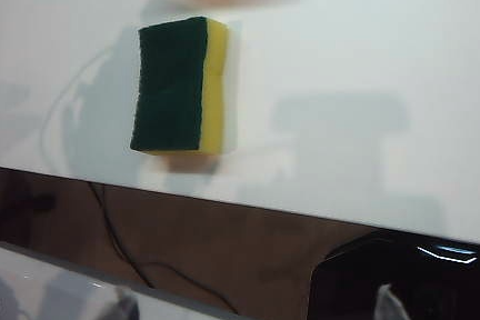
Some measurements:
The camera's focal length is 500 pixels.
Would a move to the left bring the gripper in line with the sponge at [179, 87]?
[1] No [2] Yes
[2]

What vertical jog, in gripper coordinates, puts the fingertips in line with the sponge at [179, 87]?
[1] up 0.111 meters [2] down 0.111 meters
[2]

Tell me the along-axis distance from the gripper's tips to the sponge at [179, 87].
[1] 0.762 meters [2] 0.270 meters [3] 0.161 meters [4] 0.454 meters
[2]

